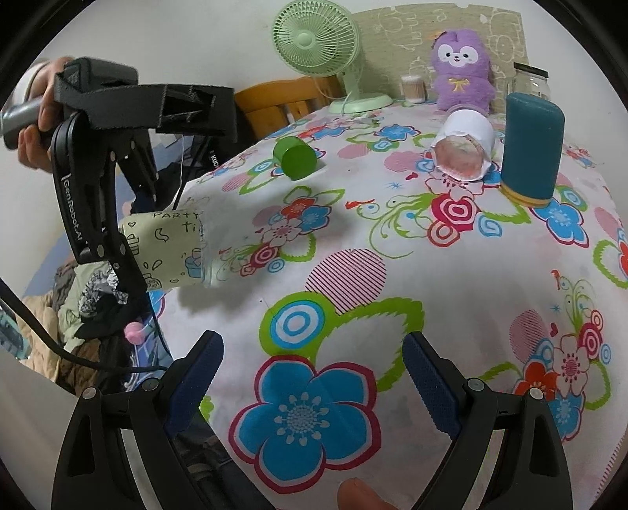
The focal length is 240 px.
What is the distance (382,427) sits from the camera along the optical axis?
0.103 m

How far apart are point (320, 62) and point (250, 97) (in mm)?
597

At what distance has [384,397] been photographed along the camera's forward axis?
114 mm

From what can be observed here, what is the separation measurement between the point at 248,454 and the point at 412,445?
0.305 ft

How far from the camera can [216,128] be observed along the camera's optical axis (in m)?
0.098

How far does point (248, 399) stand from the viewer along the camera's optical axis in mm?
134

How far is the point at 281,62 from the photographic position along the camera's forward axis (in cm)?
63.1

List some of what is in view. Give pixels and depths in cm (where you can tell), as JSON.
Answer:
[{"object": "teal cup", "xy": [531, 149]}, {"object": "jar", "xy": [527, 82]}, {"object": "green cup", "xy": [296, 156], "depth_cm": 28.3}, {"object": "purple plush toy", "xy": [461, 74]}, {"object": "green fan", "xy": [318, 42]}, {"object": "white cup", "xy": [463, 151], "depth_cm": 18.7}]

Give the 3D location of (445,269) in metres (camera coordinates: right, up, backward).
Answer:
(0.095, -0.001, -0.154)

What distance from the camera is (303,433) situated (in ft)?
0.367

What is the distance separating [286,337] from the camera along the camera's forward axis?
158mm

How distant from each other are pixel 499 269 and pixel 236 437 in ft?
0.695

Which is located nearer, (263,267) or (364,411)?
(364,411)

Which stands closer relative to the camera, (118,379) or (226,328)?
(226,328)

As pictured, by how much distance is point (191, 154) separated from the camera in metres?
1.014

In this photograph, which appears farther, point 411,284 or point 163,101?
point 411,284

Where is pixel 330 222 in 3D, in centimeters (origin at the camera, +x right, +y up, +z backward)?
(1.6, 4.3, -22.4)

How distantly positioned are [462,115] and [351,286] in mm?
225
